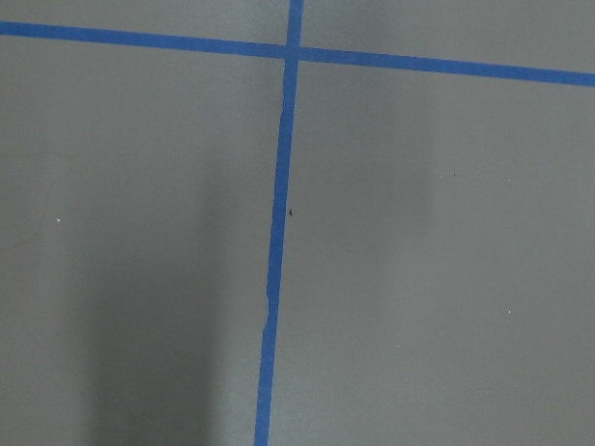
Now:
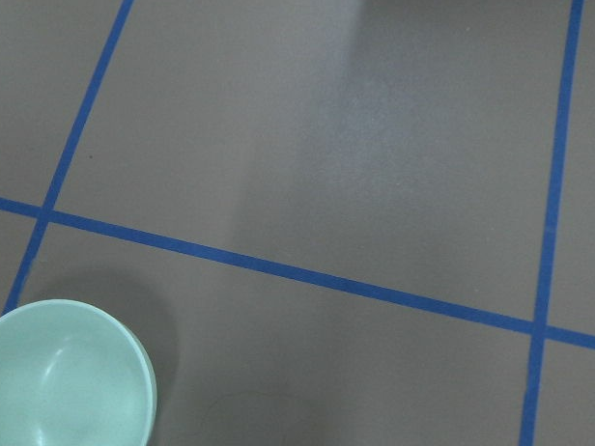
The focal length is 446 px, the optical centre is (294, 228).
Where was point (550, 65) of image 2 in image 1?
out of view
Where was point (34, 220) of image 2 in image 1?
out of view
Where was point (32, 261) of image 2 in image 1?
out of view
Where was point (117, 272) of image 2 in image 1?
out of view
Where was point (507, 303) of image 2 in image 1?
[261, 31]
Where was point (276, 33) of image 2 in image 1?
out of view
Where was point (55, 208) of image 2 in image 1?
out of view
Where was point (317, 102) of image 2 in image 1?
out of view
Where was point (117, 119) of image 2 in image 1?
out of view
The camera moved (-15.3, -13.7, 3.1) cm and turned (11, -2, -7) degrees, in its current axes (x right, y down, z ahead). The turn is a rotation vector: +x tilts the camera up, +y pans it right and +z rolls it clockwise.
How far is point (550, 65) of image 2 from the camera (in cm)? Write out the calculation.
In image 1: out of view, so can't triangulate
Depth ≈ 35.6 cm
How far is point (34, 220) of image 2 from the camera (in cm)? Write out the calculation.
In image 1: out of view, so can't triangulate
Depth ≈ 33.8 cm
